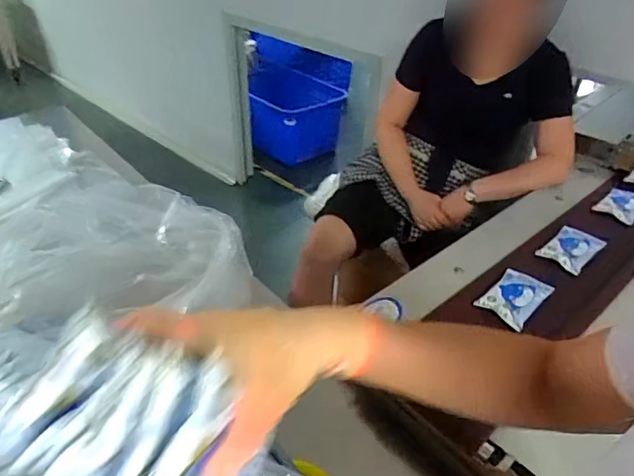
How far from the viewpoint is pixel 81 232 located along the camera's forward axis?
3.376ft

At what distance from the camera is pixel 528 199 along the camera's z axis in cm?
111.8

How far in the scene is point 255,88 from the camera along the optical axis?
280.8 cm

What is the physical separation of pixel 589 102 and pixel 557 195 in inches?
17.62

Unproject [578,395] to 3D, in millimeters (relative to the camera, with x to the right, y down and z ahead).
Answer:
(196, 118, 362)

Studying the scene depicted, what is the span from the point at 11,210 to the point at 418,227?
42.21 inches

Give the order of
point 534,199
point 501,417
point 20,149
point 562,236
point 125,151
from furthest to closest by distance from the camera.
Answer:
point 125,151, point 20,149, point 534,199, point 562,236, point 501,417

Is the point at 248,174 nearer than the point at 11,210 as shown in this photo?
No

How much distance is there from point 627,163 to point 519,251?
46.0 cm

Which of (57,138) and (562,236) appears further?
(57,138)

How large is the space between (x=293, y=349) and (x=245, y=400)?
0.044 m

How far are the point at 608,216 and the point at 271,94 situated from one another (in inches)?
84.27

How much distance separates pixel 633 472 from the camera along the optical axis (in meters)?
0.227

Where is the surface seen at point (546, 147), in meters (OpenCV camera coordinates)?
(0.660, -0.260, 1.388)

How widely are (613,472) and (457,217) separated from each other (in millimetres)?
1094

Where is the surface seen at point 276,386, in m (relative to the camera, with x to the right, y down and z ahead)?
(-0.025, 0.091, 0.296)

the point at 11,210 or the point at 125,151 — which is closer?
the point at 11,210

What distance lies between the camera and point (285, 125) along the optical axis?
284.0cm

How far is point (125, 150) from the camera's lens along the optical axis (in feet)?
8.794

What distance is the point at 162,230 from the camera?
1008 millimetres

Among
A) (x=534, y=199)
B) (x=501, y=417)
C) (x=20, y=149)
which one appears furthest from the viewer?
(x=20, y=149)

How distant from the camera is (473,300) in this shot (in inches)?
33.93

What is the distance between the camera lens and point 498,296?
0.858 metres
